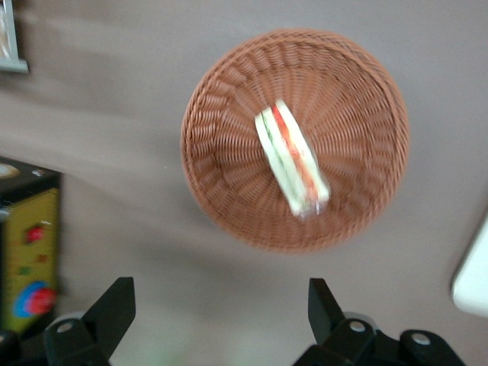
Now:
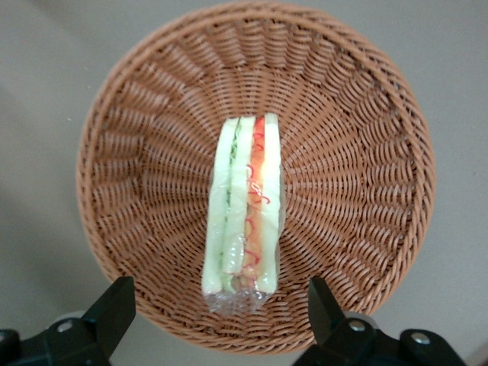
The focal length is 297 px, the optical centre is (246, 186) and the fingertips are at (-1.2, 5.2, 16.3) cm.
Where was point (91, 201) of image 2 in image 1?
[200, 188]
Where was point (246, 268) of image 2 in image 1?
[309, 193]
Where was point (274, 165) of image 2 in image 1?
[296, 132]
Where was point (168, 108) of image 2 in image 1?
[218, 114]
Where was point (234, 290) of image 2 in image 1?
[308, 207]
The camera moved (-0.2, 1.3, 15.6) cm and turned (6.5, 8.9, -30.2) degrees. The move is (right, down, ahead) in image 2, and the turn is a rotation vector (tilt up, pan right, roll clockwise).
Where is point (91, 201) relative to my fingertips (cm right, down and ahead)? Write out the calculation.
Same point in image 1: (200, 188)
Lens distortion: small
With the camera's turn undone = (200, 188) rotated by (-6.5, -8.9, 30.2) degrees = (150, 184)
Parallax in x = 150 - 91 = 59 px
Pixels from centre = 150 - 246 = -96 px
Depth = (focal length · move right - pixels from centre · move ahead) / parallax = (297 · (-0.2) - (-96) · 15.6) / 59 = (-59.4 - (-1497.6)) / 59 = 1438.2 / 59 = 24.4 cm
Right of the camera ≈ -12.9 cm
Down from the camera ≈ 1.2 cm
Offset = (right, down, depth) - fingertips = (-12.9, 1.2, 24.4) - (-1.2, 5.2, 16.3) = (-11.7, -4.0, 8.1) cm
Between the fingers? no
